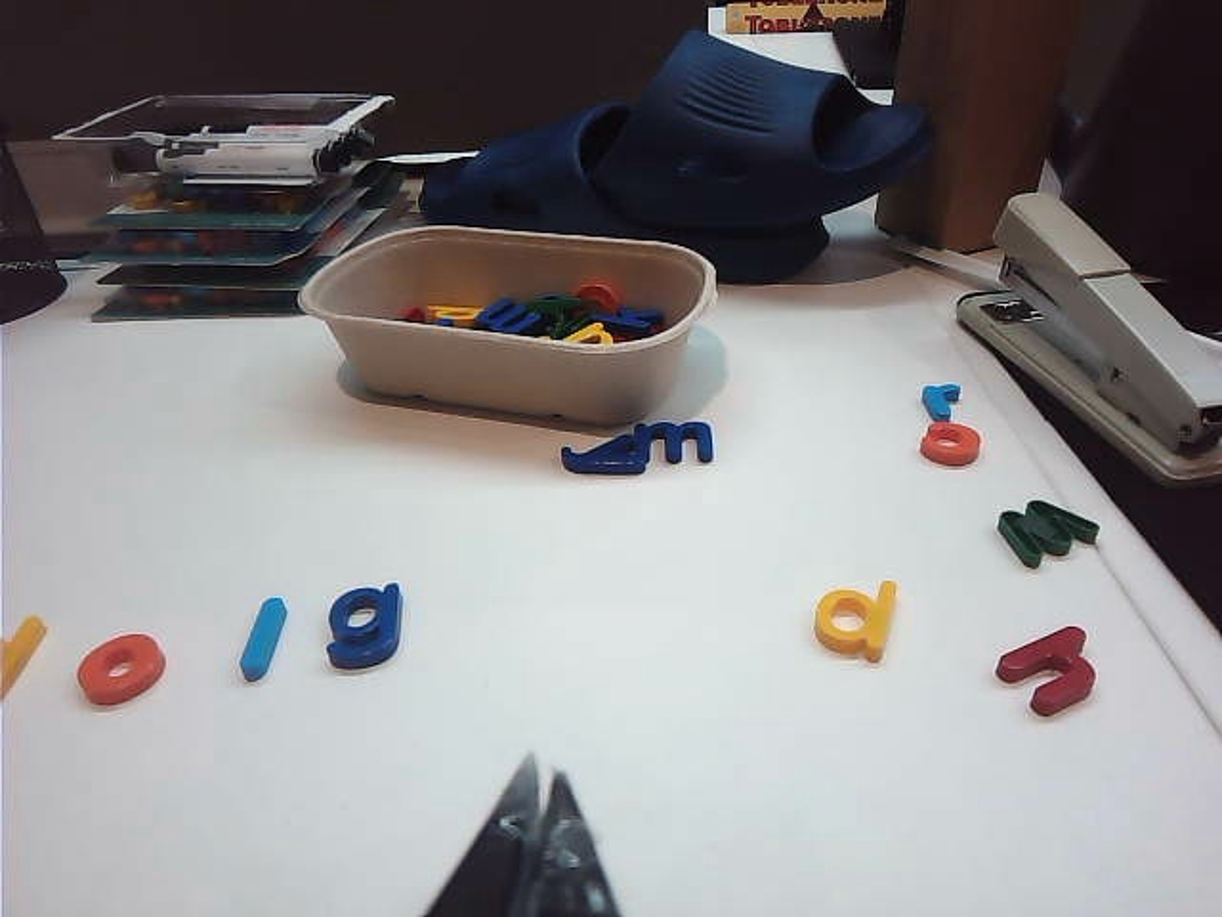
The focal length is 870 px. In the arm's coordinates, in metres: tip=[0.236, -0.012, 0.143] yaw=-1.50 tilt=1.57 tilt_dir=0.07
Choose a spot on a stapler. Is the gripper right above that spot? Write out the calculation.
Stapler: pixel (1108, 323)
Spot straight below the gripper: below the image
Offset right in the image ≈ 0.199 m
Offset up in the image ≈ 0.275 m
Image right, in the arm's axes = (cos(yaw), sin(yaw)) = (cos(-1.50), sin(-1.50)) = (0.071, -0.997)
Image up, in the arm's axes = (-sin(yaw), cos(yaw)) = (0.997, 0.071)
Move = offset right · image right + offset up · image up = 0.199 · (0.071, -0.997) + 0.275 · (0.997, 0.071) = (0.288, -0.179) m
Goal = tip + move = (0.236, -0.012) + (0.288, -0.179) = (0.524, -0.191) m
Length of the move = √(0.288² + (-0.179)²) = 0.339 m
Lined up (within 0.02 m)? 0.339 ≥ 0.02, so no
